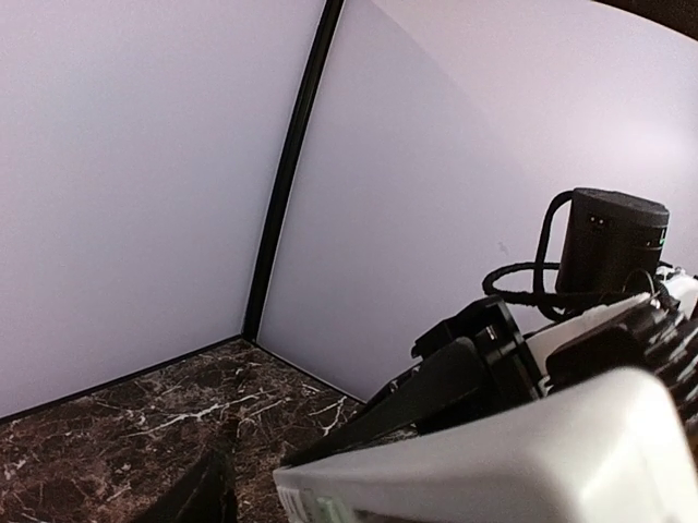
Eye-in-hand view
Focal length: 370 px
What's the as-the-crow-flies distance from the point at (254, 301) to the point at (192, 493), in cm? Leave out the unit.
88.1

How far off is the point at (452, 195) from whoever took this picture, in cm? Leave out the unit.
69.3

Distance from camera: which is greater, the point at (192, 493) or the point at (462, 125)?
point at (462, 125)

How far off is the point at (359, 388) from whoever took this picture, in cm? Leave out the unit.
84.0

quick q: the point at (432, 206) farther from cam than the point at (254, 301)? Write 1 for yes and 0 for no.
0

How much distance separates the camera from the point at (544, 97), in cm? Leave out the unit.
58.0

